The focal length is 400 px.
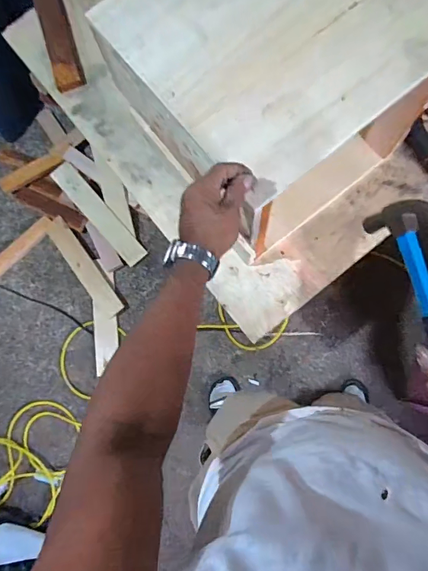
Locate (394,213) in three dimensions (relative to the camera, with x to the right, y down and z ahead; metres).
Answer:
(0.203, -0.081, 0.458)

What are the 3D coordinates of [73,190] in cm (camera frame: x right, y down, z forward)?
(-49.1, -33.0, 143.6)

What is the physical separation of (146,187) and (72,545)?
32.39 inches

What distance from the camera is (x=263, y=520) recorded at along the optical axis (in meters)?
0.256

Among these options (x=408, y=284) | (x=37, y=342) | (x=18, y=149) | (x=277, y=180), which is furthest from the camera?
(x=18, y=149)

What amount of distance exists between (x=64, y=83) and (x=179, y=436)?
3.469ft

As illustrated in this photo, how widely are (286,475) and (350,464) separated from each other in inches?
2.22

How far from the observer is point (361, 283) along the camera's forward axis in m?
1.342

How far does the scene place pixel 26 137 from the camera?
1590mm

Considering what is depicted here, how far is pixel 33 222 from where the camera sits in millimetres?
1525

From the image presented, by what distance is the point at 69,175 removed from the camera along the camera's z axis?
1429 millimetres

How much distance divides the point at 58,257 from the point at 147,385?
48.18 inches

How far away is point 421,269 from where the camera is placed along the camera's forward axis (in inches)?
17.50

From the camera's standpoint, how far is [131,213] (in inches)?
57.02

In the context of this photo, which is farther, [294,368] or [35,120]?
[35,120]

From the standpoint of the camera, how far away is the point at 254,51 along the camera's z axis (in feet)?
2.000

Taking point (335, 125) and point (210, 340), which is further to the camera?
point (210, 340)

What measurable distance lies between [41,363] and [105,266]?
41.0 centimetres

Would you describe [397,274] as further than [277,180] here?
Yes

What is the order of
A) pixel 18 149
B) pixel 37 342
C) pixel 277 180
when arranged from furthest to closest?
pixel 18 149, pixel 37 342, pixel 277 180

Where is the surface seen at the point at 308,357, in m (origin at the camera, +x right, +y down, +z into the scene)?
(0.318, 0.242, 1.348)

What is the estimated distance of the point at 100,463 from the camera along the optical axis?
0.302 meters

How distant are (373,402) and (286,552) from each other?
1.184m
